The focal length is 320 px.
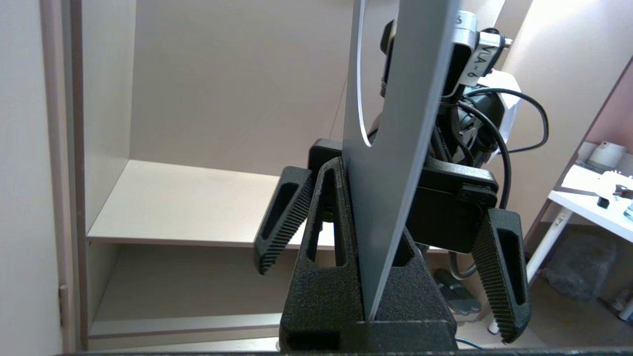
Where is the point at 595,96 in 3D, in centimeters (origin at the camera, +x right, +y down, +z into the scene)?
(79.7, -24.4, 90.8)

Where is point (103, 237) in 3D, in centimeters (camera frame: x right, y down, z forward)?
(-50.2, 13.2, 74.6)

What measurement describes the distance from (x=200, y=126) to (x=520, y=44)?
3.783 ft

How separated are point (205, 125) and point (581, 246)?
1673 mm

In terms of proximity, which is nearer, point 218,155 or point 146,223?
point 146,223

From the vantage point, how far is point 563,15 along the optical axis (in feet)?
3.285

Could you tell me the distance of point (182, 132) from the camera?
41.89 inches

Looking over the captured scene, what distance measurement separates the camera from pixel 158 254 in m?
1.143

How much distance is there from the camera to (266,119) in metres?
1.116

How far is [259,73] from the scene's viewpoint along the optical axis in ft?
3.412

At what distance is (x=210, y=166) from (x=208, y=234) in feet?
1.190

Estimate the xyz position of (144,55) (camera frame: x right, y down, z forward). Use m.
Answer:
(-0.507, -0.370, 0.934)

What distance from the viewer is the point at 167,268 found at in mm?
1109

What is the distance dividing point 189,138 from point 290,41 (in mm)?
463

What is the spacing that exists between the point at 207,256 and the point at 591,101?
4.393 feet

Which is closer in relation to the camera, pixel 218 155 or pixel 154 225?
pixel 154 225

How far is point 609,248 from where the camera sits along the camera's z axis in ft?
4.542

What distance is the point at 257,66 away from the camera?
40.49 inches

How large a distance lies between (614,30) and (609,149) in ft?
2.149

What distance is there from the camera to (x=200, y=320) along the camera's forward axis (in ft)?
3.196
